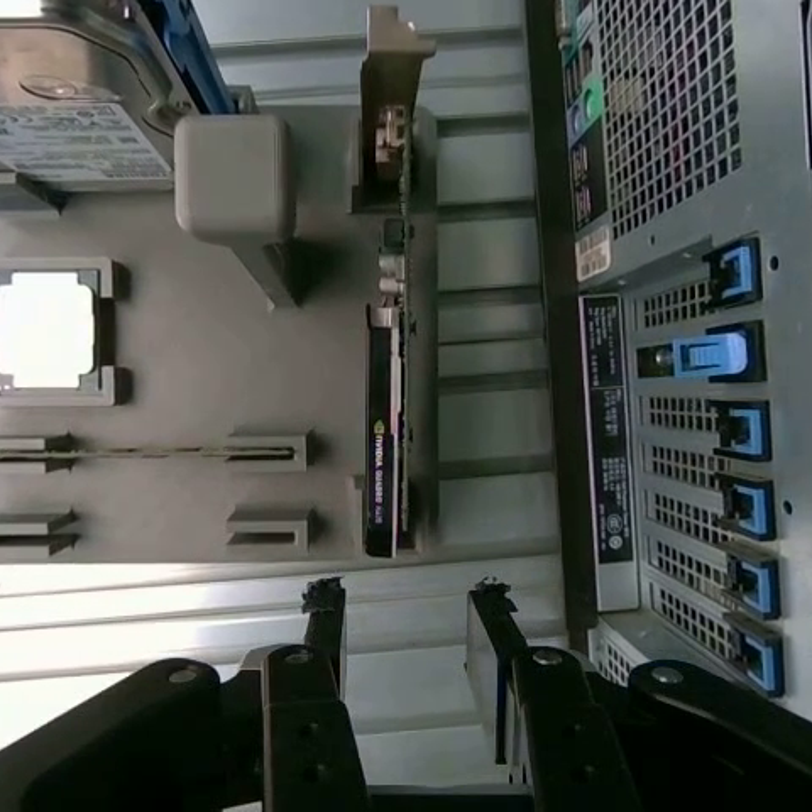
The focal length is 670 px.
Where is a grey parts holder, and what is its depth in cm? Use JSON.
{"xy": [230, 371], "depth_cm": 30.5}
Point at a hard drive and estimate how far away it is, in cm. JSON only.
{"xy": [65, 93], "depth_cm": 19.7}
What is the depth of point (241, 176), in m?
0.16
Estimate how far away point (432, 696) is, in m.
0.32
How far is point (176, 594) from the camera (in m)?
0.32
